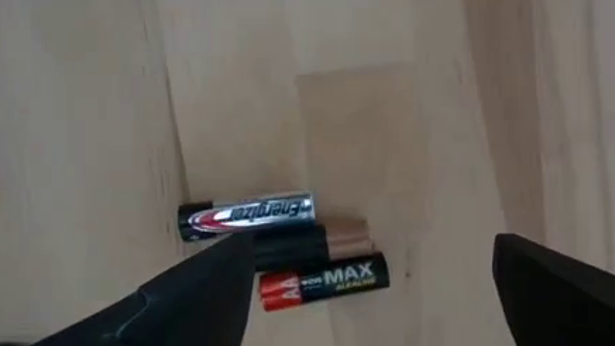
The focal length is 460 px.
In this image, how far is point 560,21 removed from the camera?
0.175 meters

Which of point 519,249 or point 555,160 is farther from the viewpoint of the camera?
point 555,160

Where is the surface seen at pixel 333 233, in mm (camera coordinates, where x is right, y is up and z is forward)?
(10, -23, 174)

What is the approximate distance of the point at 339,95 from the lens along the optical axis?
17.6 cm

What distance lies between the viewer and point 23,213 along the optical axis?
17.9 centimetres

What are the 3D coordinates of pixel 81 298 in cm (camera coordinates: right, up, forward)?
(-8.9, -4.9, 18.4)

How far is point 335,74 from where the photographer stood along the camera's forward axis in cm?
17.5

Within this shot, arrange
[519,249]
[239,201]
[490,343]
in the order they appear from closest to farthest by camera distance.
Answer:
[519,249] → [239,201] → [490,343]

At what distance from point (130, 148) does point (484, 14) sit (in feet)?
0.473

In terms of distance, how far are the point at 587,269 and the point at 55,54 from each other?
17.9 centimetres

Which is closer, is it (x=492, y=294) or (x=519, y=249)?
(x=519, y=249)

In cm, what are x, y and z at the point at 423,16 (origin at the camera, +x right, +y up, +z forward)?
(4.4, 5.9, 17.3)

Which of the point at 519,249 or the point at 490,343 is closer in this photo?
the point at 519,249

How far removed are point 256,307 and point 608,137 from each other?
0.522 feet

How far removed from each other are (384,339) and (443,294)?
0.102 feet

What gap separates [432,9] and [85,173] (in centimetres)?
14.5

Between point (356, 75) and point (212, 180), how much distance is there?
68mm

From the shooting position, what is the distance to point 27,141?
0.575 ft

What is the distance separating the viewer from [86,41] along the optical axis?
0.171 metres

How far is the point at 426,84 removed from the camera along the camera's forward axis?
0.579 ft

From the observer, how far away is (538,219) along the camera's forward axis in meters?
0.186

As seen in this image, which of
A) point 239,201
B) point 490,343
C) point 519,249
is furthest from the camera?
point 490,343

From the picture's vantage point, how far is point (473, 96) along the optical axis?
178mm
